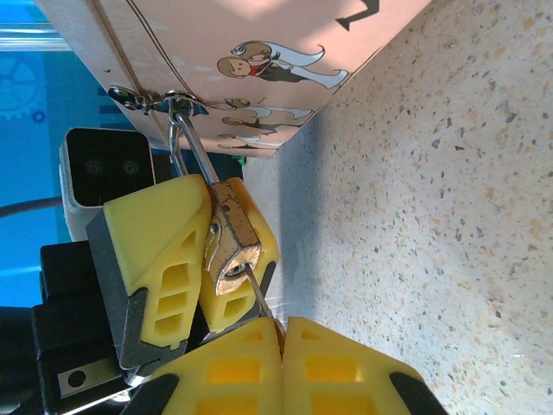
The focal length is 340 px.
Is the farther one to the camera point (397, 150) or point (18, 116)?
point (18, 116)

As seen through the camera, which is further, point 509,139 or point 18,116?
point 18,116

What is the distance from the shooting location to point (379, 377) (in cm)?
6.2

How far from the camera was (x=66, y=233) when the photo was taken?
0.719m

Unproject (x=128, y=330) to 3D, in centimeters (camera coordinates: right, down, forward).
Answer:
(-4.9, 3.9, 11.1)

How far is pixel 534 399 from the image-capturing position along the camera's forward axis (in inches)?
3.75

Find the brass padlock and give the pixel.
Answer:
(232, 236)

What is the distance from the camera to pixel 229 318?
139 mm

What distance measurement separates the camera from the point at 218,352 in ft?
0.238

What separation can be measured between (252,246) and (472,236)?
0.240ft

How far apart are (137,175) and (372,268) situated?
13.8cm

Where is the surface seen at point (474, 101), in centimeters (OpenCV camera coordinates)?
(6.1, -3.4, 10.4)

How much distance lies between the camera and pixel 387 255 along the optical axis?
0.168 metres

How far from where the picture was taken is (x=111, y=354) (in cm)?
14.1

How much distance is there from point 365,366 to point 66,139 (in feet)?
0.552

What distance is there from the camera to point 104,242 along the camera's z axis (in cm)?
11.8

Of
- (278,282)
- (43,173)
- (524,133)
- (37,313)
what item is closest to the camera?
(524,133)

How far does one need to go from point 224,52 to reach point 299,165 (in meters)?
0.211

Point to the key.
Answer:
(258, 296)
